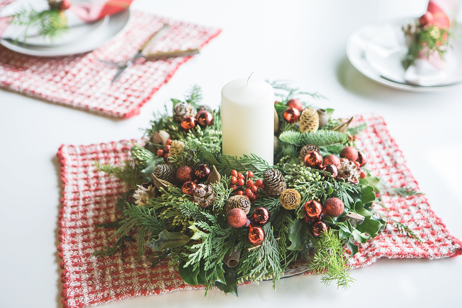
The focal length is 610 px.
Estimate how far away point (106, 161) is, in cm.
93.3
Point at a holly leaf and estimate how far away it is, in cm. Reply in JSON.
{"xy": [168, 240], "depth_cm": 72.4}
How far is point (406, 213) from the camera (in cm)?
82.7
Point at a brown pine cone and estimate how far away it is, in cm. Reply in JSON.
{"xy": [274, 182], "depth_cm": 74.1}
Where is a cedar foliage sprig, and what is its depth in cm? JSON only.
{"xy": [330, 260], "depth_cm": 70.9}
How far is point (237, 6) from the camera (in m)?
1.36
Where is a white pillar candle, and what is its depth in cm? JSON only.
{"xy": [248, 118], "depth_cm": 73.4}
